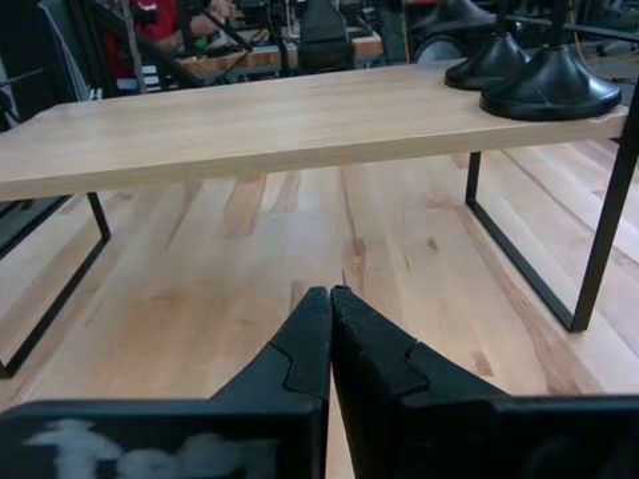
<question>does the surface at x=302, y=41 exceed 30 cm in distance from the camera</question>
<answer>Yes</answer>
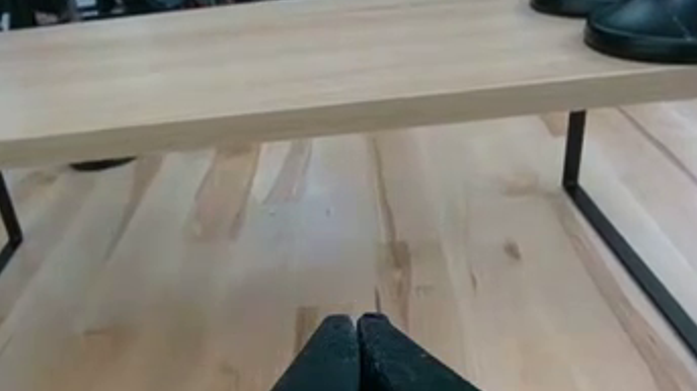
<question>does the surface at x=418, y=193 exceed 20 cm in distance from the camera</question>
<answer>Yes</answer>
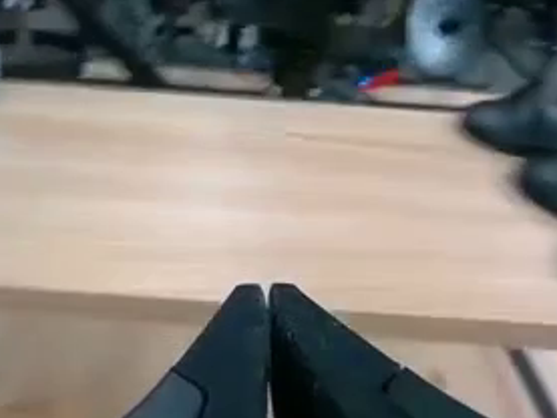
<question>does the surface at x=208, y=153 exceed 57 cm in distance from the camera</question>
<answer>No</answer>
